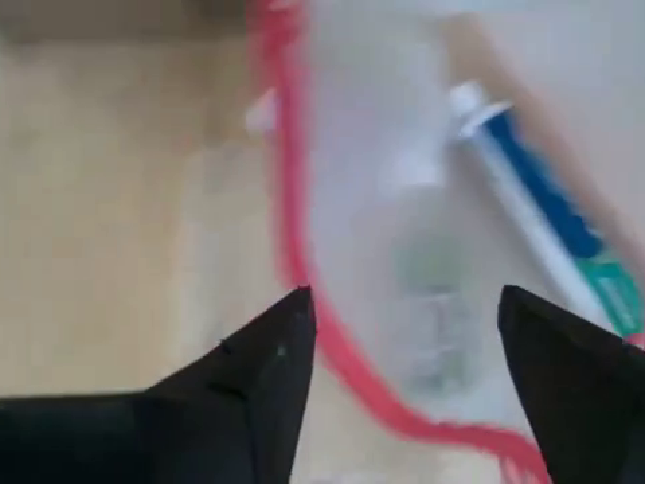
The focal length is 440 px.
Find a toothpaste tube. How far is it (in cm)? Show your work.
Pixel: (587, 273)
Edges: (456, 88), (629, 335)
Span in the image = sqrt((629 - 456)^2 + (335 - 88)^2) = 302 px
Actual span: about 21.5 cm
Distance from the camera = focal length * actual span / span in the image = 440 * 21.5 / 302 = 31.3 cm
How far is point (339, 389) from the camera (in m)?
0.286
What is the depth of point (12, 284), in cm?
28.1
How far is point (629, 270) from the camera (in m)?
0.310
